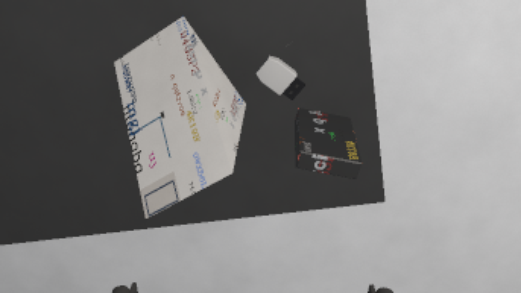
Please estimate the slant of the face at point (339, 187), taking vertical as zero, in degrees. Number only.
90

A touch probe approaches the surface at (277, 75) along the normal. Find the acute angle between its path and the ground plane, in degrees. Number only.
89

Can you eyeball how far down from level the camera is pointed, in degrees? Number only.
61

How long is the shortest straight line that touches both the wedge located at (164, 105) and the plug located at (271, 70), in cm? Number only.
1.9

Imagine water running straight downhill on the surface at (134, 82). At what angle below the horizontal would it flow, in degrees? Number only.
51

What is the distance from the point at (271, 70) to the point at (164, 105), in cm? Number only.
7.2

